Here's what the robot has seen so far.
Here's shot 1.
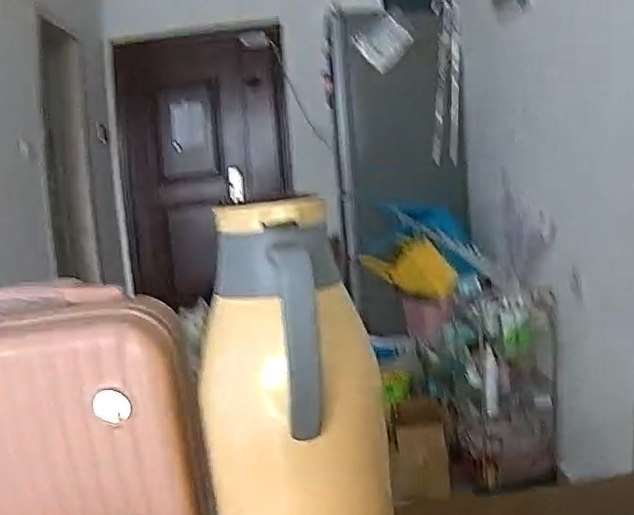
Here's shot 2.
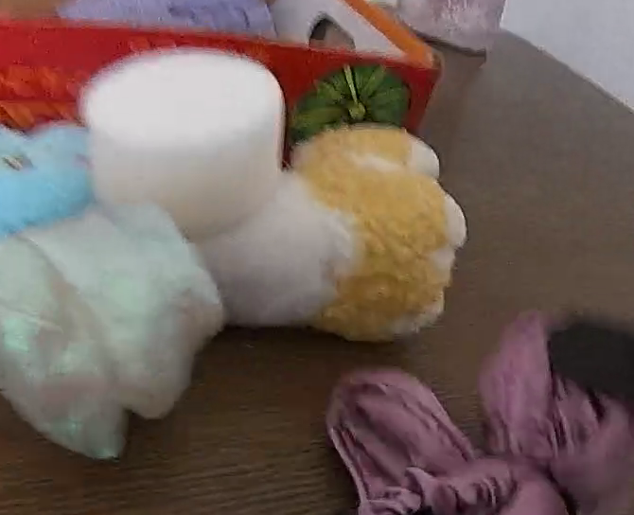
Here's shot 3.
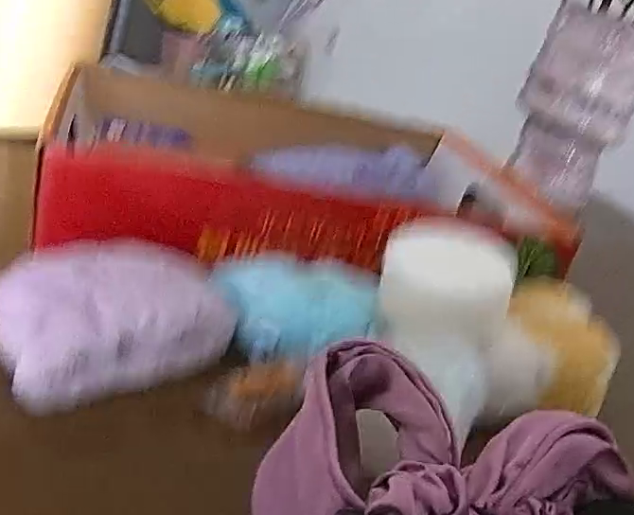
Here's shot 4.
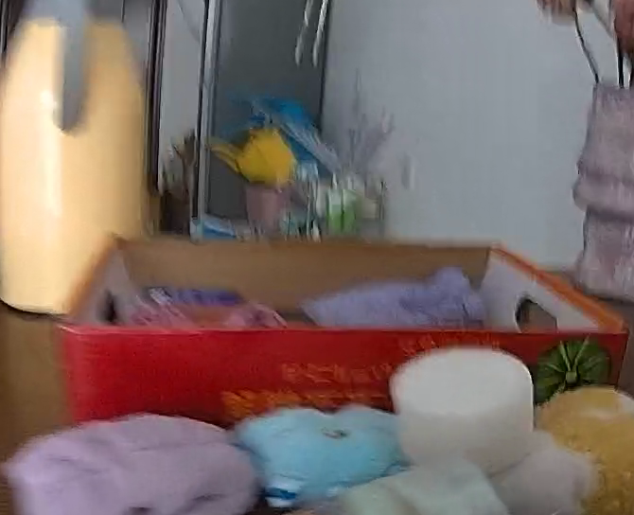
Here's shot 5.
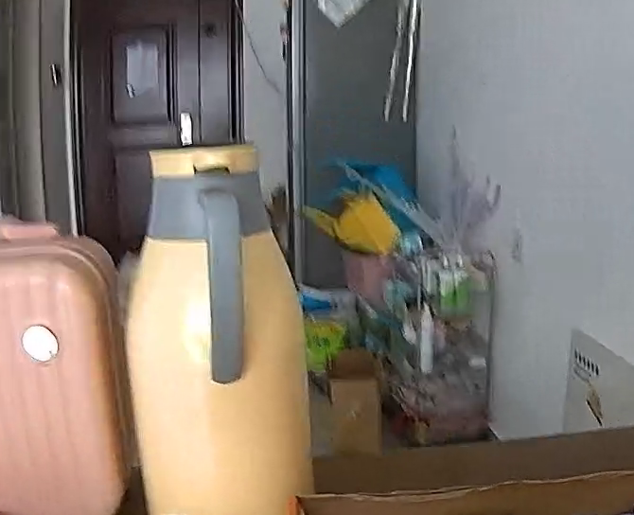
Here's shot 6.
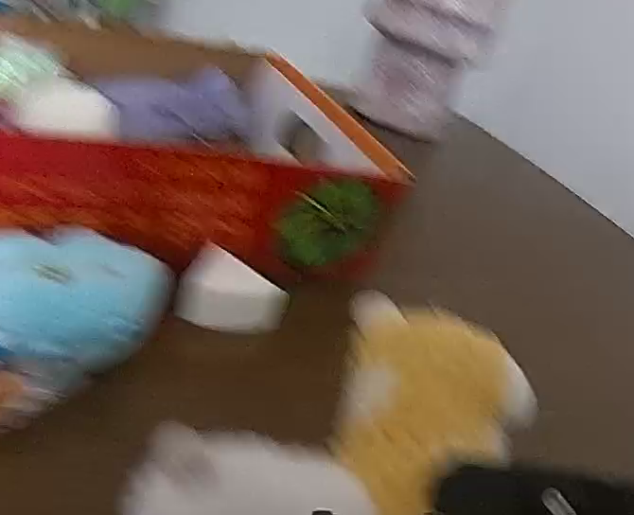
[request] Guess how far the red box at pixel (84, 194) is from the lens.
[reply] 0.31 m
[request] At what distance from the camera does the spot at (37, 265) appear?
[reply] 0.25 m
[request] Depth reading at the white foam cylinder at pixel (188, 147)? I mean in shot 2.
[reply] 0.19 m
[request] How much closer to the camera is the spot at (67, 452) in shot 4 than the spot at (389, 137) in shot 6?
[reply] 0.44 m
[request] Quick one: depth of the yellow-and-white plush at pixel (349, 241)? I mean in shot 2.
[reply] 0.22 m
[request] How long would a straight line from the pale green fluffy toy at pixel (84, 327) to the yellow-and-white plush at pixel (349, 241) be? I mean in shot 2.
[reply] 0.09 m
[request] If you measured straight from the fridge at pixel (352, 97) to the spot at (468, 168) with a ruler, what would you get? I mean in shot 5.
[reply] 0.85 m
